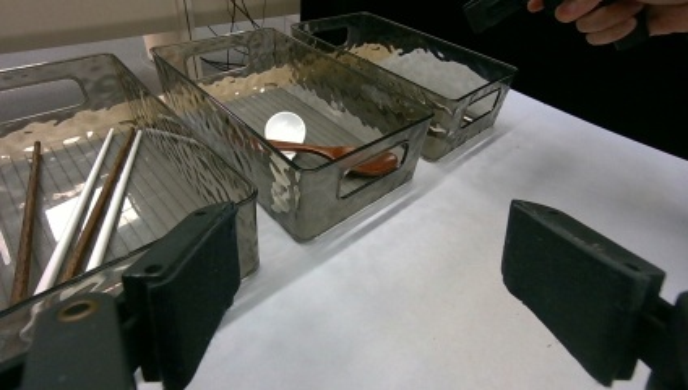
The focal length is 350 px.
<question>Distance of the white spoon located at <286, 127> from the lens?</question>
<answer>Seen from the camera, the white spoon located at <286, 127> lies at a depth of 37.5 cm.</answer>
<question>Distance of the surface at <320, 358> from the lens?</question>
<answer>Seen from the camera, the surface at <320, 358> lies at a depth of 22.2 cm.</answer>
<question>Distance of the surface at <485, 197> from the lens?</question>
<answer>Seen from the camera, the surface at <485, 197> lies at a depth of 35.9 cm.</answer>
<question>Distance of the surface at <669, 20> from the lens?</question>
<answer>Seen from the camera, the surface at <669, 20> lies at a depth of 28.6 cm.</answer>
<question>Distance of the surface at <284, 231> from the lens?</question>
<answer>Seen from the camera, the surface at <284, 231> lies at a depth of 29.5 cm.</answer>
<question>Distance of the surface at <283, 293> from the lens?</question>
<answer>Seen from the camera, the surface at <283, 293> lies at a depth of 25.2 cm.</answer>
